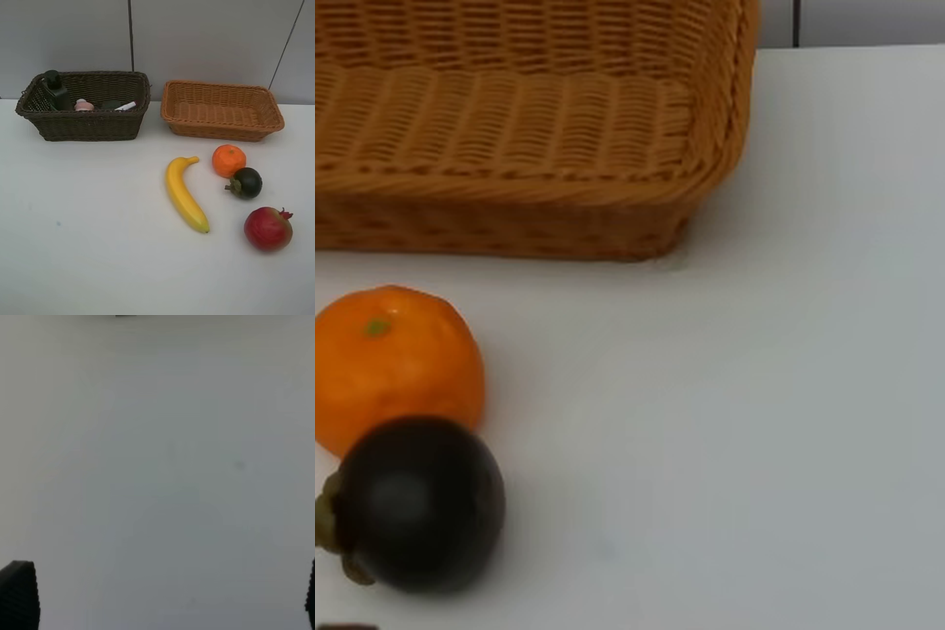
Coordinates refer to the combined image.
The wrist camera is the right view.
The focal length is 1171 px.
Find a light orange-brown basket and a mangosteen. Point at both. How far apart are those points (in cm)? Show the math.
Light orange-brown basket: at (421, 219), depth ≈ 52.1 cm
Mangosteen: at (421, 504), depth ≈ 39.5 cm
Gap across the image ≈ 11.8 cm
Depth gap = 52.1 − 39.5 = 12.6 cm
Total distance = √(gap across the image² + depth gap²) = √(11.8² + 12.6²) = 17.3 cm
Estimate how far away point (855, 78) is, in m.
0.646
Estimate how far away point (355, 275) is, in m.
0.547
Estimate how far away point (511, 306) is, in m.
0.531
